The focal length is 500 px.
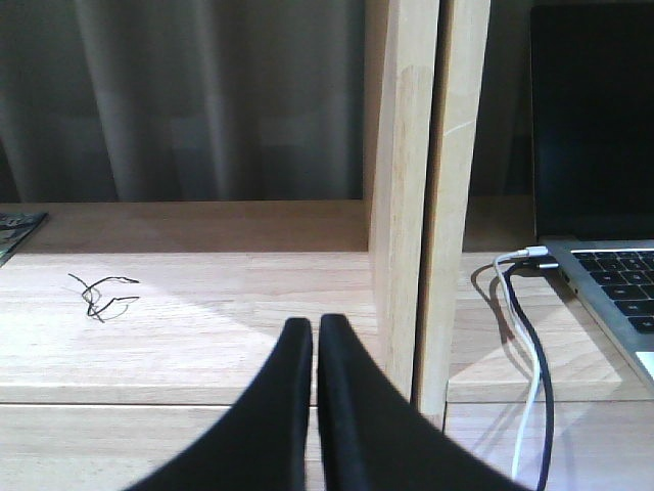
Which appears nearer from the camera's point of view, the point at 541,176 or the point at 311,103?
the point at 541,176

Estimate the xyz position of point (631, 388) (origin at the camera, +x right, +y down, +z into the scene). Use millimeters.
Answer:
(205, 107, 330)

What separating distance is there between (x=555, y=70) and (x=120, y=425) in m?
0.470

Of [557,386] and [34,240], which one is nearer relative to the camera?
[557,386]

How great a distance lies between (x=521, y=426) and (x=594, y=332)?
0.093m

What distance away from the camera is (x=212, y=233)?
52.7 cm

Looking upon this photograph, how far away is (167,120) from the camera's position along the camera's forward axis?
62.9 centimetres

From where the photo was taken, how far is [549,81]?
0.473 meters

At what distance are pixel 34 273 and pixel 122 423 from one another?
0.189m

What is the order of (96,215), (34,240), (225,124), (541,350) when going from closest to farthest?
(541,350)
(34,240)
(96,215)
(225,124)

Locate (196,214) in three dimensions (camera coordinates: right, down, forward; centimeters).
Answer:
(-13.4, -1.1, 57.1)

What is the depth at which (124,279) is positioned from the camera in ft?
1.478

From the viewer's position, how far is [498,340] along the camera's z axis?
36.8 centimetres

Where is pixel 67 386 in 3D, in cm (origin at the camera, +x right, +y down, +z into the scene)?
(-16.5, 10.8, 34.0)

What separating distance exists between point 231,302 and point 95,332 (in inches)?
4.07

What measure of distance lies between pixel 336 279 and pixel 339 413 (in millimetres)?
365

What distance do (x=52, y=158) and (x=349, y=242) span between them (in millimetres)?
419

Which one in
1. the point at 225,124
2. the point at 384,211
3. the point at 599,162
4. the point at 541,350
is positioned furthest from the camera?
the point at 225,124

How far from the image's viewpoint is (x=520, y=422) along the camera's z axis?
0.337m

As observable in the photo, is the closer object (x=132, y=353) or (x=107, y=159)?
(x=132, y=353)

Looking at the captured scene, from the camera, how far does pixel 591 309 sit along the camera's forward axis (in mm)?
381

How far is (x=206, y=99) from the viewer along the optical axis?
2.012ft

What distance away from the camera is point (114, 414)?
348 millimetres
